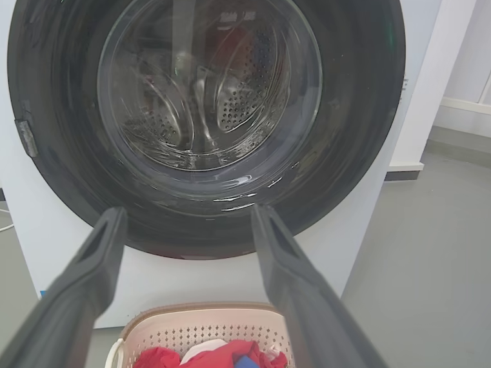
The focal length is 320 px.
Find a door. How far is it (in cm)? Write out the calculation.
Position in the image: (51, 99)
Endpoints: (14, 115), (390, 115)
Apparent size = 390 - 14 = 376 px
Physical size ~ 48.0 cm
Depth = focal length * physical size / apparent size = 320 * 48.0 / 376 = 40.9 cm
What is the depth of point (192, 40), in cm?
41.6
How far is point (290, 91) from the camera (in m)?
0.465
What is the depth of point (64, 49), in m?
0.360
